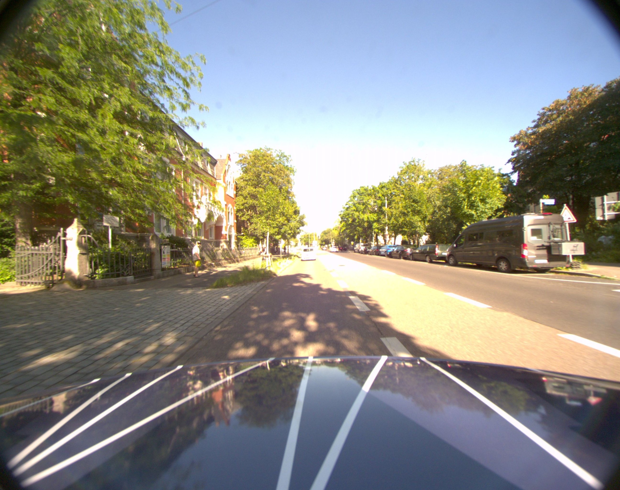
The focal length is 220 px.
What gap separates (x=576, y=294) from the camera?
609cm

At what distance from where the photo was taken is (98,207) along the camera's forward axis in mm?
9618

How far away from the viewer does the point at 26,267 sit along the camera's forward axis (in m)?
7.38

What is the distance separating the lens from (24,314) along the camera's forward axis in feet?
16.7

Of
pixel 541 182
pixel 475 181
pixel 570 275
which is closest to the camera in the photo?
pixel 570 275

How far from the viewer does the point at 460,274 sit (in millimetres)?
10167

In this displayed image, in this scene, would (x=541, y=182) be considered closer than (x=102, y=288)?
No

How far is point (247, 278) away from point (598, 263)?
1694 centimetres

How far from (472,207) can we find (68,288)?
73.0ft

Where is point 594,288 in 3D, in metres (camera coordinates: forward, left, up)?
(6.68, -8.70, -1.26)

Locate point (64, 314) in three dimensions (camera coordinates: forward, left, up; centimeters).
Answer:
(518, 588, -160)

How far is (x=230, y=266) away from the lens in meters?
17.3

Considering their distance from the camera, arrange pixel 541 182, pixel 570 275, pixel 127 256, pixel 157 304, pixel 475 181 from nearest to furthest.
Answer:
pixel 157 304 → pixel 127 256 → pixel 570 275 → pixel 475 181 → pixel 541 182

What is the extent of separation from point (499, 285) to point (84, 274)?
14295mm

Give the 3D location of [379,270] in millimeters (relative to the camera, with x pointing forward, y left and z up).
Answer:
(12237, -3816, -1266)

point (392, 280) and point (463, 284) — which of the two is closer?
point (463, 284)

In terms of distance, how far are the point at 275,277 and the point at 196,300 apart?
5152 millimetres

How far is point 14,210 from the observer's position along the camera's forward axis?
26.9 ft

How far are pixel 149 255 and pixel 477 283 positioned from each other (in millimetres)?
13120

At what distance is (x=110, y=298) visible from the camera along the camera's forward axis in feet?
22.1

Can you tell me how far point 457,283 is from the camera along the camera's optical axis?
25.8ft

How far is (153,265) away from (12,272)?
436 cm

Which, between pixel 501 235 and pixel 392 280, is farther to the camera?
pixel 501 235
